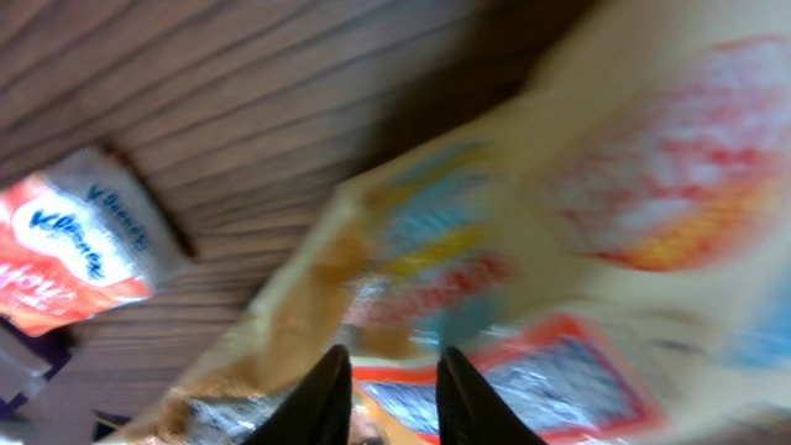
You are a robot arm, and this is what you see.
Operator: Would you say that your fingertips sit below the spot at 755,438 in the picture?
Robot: no
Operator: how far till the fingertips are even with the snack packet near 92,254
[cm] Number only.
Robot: 4.0
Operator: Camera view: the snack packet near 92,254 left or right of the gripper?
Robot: left
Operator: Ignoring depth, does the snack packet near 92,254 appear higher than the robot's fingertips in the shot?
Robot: yes
